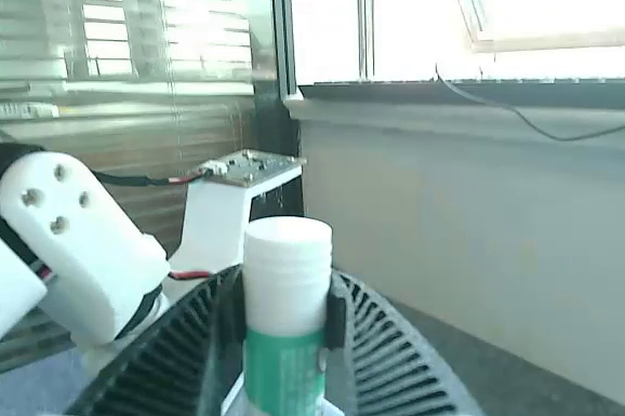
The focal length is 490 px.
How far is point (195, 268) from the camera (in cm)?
21.3
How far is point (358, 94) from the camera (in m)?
0.603
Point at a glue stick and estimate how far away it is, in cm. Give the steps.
Pixel: (287, 268)
Endpoints: (247, 331), (322, 331)
Size in pixels = 322 - 247 = 75 px
Actual size: about 1.8 cm
Distance from the camera = focal length * actual size / size in pixels = 490 * 1.8 / 75 = 11.8 cm
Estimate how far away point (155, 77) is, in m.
0.675
